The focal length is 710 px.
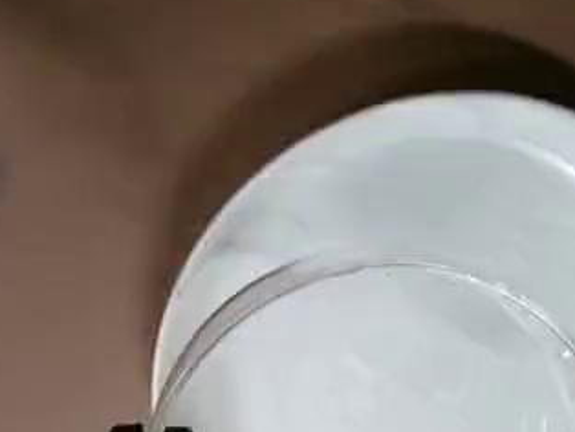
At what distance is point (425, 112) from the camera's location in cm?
21.6

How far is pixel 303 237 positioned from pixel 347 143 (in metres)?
0.033

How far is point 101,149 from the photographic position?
0.213 meters

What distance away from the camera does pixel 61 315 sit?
22.1cm

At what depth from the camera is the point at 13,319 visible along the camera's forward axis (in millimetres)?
219

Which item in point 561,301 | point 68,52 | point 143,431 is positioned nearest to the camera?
point 143,431

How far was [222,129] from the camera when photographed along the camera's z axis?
21.9 cm

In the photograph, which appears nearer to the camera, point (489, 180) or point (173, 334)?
point (173, 334)

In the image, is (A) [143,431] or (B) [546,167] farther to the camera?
(B) [546,167]

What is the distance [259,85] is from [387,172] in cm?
4.9

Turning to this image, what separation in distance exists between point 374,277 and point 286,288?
2.9 cm

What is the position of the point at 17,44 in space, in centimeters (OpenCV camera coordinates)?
(-8.0, -5.1, 20.1)

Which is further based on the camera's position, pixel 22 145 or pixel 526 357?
pixel 526 357

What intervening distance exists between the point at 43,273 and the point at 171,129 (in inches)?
2.42

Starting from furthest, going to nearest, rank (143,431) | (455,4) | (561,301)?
(561,301), (455,4), (143,431)

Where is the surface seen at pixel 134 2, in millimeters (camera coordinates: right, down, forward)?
(-45, -63, 206)

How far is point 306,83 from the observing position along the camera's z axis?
8.70 inches

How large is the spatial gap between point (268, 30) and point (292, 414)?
12.6cm

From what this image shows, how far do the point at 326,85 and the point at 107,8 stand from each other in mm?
71

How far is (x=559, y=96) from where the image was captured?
23.8 cm

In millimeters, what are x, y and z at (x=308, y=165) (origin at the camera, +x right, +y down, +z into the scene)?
(6, -15, 217)

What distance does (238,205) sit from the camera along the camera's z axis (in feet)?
0.684

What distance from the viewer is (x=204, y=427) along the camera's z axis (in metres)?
0.234
